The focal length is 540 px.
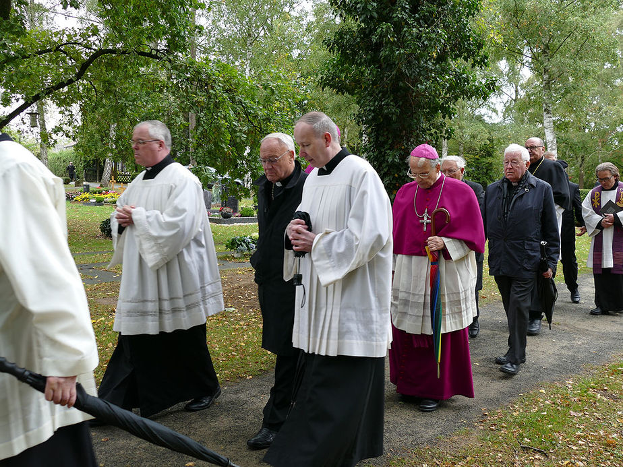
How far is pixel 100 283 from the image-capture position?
32.1ft

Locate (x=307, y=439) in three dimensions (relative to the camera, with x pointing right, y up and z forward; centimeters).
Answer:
(-2, -122, 322)

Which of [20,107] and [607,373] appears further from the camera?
[20,107]

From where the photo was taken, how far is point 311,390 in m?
3.29

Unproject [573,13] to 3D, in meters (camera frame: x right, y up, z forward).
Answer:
(11.23, 9.42, 23.28)

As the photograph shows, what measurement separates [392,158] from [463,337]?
687 centimetres

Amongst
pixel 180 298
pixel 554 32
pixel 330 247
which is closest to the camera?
pixel 330 247

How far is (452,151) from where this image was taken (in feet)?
123

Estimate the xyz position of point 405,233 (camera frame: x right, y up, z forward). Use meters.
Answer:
(0.86, 0.00, 4.95)

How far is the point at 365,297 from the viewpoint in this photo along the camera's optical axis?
131 inches

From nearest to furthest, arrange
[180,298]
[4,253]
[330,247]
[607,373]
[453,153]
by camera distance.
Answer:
1. [4,253]
2. [330,247]
3. [180,298]
4. [607,373]
5. [453,153]

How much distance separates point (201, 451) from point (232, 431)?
202 cm

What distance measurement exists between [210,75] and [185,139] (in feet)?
5.31

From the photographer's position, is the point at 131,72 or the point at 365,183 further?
the point at 131,72

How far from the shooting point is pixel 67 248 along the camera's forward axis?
1.98 meters

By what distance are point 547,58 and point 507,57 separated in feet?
10.5

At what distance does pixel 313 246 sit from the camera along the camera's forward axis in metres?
3.33

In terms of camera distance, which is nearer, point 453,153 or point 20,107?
point 20,107

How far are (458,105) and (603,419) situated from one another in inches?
1033

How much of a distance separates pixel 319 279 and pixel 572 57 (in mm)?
25436

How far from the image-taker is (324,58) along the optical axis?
26.2m

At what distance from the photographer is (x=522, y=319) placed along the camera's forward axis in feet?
17.9

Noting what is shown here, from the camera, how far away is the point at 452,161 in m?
6.30
